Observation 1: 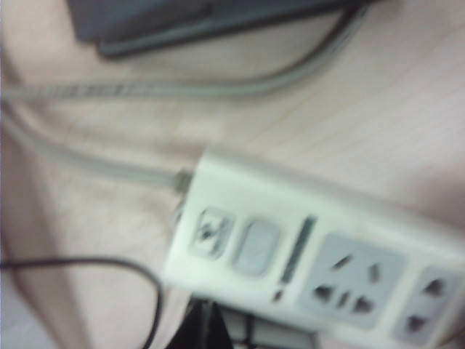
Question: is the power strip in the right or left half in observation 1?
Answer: right

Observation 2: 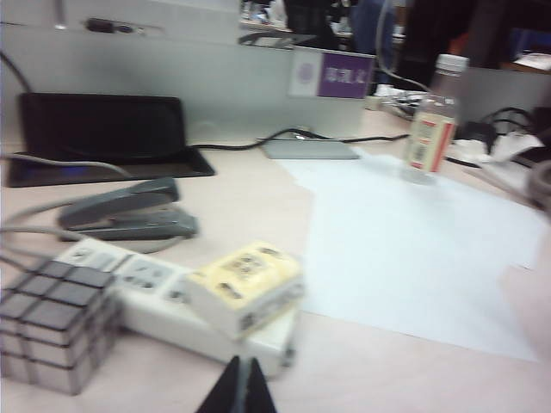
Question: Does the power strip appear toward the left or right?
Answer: left

